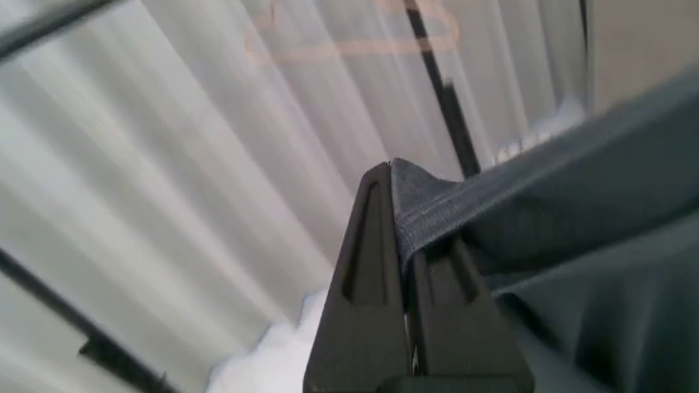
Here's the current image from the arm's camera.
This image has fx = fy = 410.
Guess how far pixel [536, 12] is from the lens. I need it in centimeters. 153.0cm.
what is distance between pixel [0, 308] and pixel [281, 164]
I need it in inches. 33.3in.
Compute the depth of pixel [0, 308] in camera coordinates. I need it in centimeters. 110.1cm.
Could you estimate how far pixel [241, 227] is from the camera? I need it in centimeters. 132.6cm.
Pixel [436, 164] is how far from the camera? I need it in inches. 61.3in.
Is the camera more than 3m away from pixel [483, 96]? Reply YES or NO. NO.
